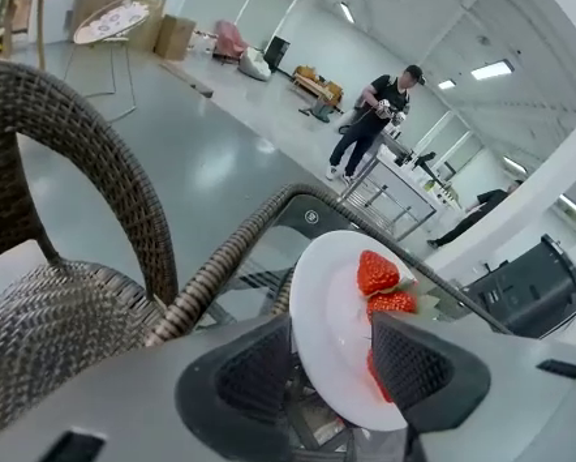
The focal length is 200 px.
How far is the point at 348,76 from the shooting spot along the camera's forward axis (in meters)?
4.309

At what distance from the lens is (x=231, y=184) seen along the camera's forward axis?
3.444ft

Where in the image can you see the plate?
(332, 330)

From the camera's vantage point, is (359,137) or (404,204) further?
(359,137)

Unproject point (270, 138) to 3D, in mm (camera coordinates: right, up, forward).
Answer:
(-231, 1053, 2166)

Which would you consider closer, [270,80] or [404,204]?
[404,204]

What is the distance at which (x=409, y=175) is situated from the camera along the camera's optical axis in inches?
46.99

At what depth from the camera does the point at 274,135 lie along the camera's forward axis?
227.3cm

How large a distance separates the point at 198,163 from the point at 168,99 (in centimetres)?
81.4

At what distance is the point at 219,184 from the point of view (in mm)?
1009

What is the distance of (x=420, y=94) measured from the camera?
3.891 metres

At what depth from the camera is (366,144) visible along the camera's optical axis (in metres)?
1.916

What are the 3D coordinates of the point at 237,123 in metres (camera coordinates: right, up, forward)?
(-0.444, 0.878, 1.523)

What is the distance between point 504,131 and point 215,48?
6.316 metres

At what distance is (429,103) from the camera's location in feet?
12.742

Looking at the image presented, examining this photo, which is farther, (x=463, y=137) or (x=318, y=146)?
(x=463, y=137)

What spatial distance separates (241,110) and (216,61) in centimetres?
218.5

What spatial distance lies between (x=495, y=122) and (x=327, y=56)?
456.5 centimetres
